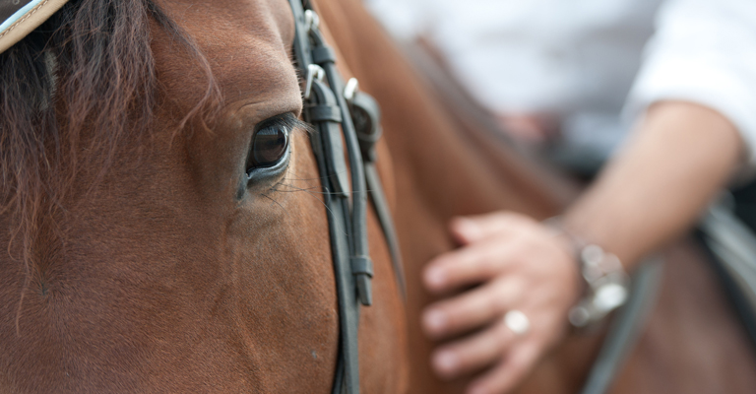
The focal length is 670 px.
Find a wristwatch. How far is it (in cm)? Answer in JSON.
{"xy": [596, 280], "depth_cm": 42.9}
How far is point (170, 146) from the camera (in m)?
0.228
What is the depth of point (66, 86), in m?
0.225
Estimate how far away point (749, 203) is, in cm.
56.2
